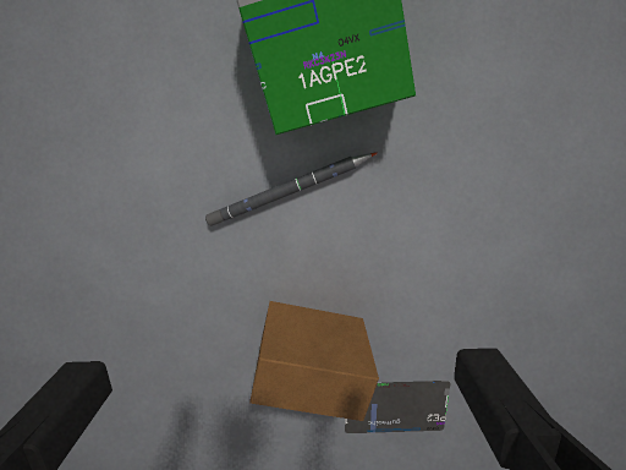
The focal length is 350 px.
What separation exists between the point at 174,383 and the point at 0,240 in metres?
0.160

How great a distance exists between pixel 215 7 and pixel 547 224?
25.0 centimetres

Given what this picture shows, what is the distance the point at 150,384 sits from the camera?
0.938 feet

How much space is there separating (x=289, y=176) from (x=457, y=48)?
12.4 centimetres

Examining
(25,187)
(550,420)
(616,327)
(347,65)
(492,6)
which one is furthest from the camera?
(616,327)

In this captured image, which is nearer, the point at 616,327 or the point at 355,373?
the point at 355,373

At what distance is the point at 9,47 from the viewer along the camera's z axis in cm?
20.1

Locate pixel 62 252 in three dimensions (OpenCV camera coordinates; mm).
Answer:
(-172, 12, 245)

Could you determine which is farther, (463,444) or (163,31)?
(463,444)

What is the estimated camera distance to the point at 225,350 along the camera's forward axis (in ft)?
0.905

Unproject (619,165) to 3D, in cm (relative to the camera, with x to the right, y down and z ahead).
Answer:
(20.0, -4.5, 23.1)

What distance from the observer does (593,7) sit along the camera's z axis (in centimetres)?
20.0

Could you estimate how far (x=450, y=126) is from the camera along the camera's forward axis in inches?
8.69

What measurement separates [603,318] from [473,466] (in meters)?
0.175

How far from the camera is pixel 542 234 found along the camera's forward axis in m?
0.247

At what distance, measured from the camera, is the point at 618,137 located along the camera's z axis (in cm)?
22.5

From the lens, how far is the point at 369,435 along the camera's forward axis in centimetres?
31.0
